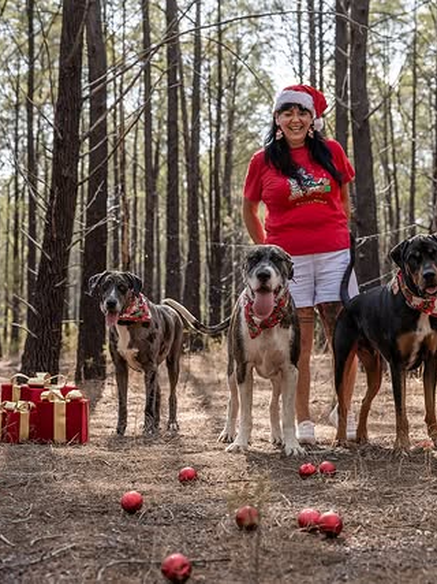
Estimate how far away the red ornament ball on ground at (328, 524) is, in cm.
296.9
